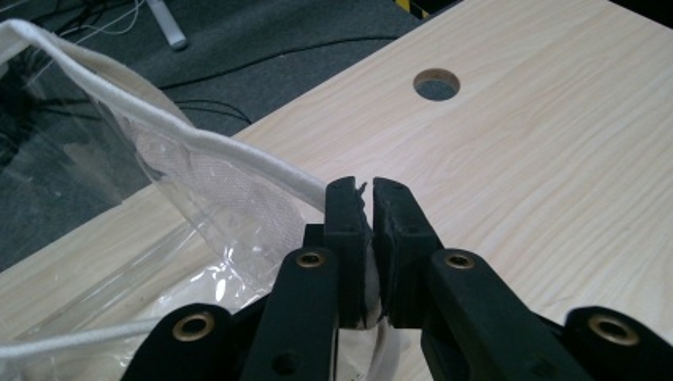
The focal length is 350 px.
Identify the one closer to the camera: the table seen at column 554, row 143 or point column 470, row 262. Point column 470, row 262 is closest.
